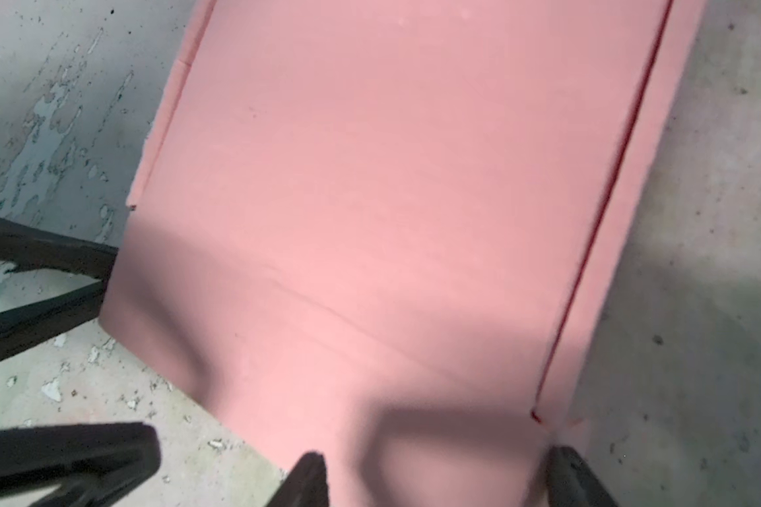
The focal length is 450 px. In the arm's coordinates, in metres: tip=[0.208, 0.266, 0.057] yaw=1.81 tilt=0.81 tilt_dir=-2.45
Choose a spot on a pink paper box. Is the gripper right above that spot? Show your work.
Pink paper box: at (400, 149)
Going straight down, the gripper lands at: (434, 468)
Offset right in the image ≈ -0.007 m
Offset up in the image ≈ 0.071 m
Image right, in the arm's axes = (cos(yaw), sin(yaw)) = (cos(1.81), sin(1.81)) = (-0.237, 0.972)
Image up, in the arm's axes = (-sin(yaw), cos(yaw)) = (-0.972, -0.237)
Move = offset right × image right + offset up × image up = -0.007 × (-0.237, 0.972) + 0.071 × (-0.972, -0.237) = (-0.067, -0.024) m
Goal = tip + move = (0.208, 0.266) + (-0.067, -0.024) = (0.141, 0.242) m
Distance to move = √((-0.067)² + (-0.024)²) = 0.071 m
Lined up (within 0.02 m)? 0.071 ≥ 0.02, so no
